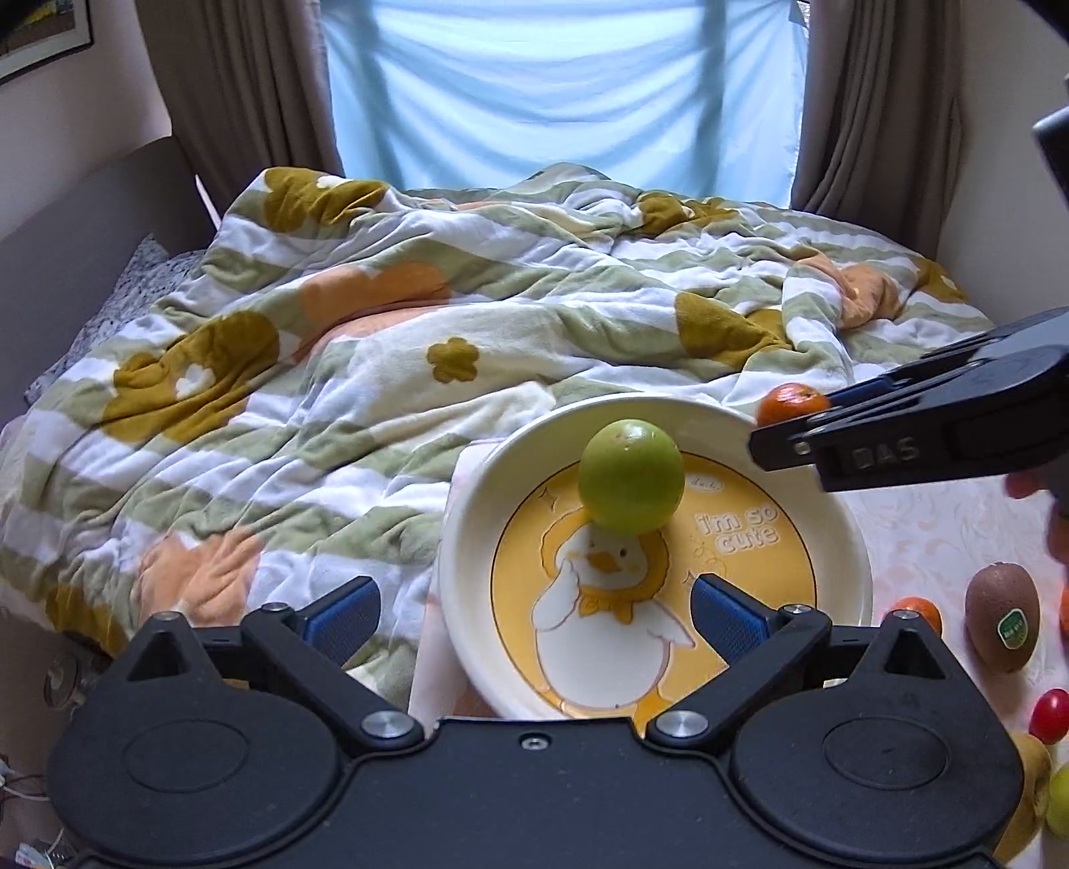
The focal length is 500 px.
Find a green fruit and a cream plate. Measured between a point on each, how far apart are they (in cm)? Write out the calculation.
Green fruit: at (633, 478), depth ≈ 21.5 cm
Cream plate: at (566, 617), depth ≈ 21.6 cm
Gap across the image ≈ 6.9 cm
Depth gap = 21.6 − 21.5 = 0.1 cm
Distance = √(gap across the image² + depth gap²) = √(6.9² + 0.1²) = 6.9 cm
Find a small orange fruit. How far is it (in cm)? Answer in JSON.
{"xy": [792, 400], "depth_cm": 18.7}
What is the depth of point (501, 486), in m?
0.244
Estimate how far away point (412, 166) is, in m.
1.195
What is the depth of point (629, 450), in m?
0.216
